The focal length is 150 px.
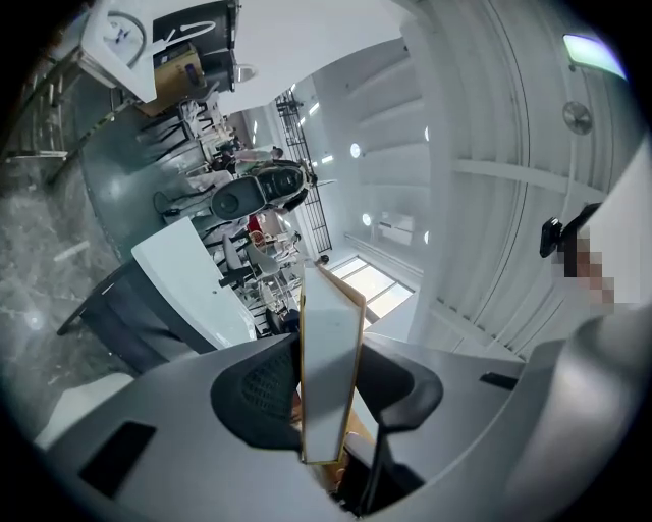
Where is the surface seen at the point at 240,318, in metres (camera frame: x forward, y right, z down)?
(0.665, -0.400, 0.291)

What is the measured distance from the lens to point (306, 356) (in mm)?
89

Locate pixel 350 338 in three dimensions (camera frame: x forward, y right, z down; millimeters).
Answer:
(89, 16, 50)

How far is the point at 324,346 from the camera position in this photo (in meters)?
0.088

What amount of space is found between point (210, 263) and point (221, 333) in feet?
1.040

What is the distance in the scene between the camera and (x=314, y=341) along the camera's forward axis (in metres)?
0.088

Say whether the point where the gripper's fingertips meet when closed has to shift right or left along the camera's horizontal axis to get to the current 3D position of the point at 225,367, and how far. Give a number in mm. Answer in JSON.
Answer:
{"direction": "left", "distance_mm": 55}

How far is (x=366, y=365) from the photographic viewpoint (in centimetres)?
8.6

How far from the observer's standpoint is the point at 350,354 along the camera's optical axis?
89 mm

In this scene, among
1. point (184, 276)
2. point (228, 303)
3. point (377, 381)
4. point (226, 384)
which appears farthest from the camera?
point (228, 303)

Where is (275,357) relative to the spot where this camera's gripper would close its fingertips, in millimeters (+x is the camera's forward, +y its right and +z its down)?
(-30, -37, 5)

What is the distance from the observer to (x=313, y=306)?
88 millimetres

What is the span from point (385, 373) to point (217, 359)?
89mm

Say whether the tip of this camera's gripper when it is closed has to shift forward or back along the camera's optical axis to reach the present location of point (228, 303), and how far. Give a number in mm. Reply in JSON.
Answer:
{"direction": "forward", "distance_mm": 514}

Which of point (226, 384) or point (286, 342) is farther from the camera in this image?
point (286, 342)

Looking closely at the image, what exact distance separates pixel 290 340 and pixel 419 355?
7.8 centimetres

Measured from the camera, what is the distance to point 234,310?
0.650m

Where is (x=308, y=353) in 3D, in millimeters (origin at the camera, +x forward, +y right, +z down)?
(88, -10, 60)

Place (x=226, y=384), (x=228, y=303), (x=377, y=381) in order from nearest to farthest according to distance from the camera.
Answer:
(x=226, y=384)
(x=377, y=381)
(x=228, y=303)

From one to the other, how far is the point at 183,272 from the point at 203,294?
0.355 feet

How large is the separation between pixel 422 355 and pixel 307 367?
70mm

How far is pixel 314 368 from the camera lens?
0.089m

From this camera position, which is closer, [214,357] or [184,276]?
[214,357]

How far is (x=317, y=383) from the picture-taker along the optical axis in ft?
0.293

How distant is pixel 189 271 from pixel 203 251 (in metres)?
0.179

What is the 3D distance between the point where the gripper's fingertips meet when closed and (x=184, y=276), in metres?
0.535

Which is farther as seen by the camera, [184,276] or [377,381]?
[184,276]
